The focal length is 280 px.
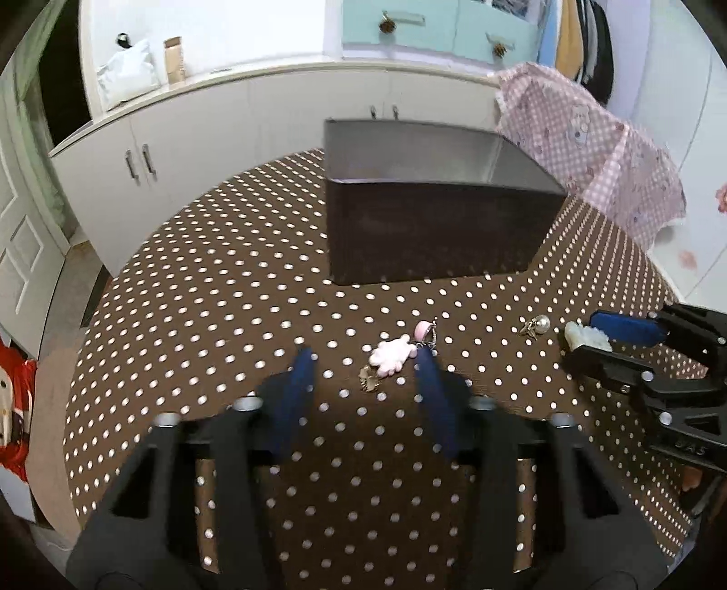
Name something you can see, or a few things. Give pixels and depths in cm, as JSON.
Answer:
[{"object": "pink charm", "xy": [393, 354], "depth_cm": 12.3}]

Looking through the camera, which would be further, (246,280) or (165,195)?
(165,195)

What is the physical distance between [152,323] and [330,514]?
0.14 m

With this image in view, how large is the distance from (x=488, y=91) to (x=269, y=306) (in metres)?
0.93

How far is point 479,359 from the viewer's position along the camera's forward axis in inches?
5.21

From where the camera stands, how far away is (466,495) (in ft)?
0.29

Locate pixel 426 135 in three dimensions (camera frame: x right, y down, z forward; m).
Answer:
(0.044, -0.105, 0.182)

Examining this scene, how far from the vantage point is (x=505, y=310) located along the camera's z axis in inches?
6.04

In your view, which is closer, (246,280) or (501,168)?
(246,280)

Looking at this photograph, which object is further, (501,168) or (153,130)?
(153,130)

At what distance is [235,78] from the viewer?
52.0 cm

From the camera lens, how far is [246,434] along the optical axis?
6.2 cm

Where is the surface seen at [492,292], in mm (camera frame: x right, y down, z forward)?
(79, 7, 162)

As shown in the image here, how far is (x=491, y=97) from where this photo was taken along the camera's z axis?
70.3 cm

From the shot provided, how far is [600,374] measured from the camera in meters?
0.10

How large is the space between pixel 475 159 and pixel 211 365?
22.9cm

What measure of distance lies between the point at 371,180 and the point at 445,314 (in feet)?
0.27

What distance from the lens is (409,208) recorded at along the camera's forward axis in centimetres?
12.4
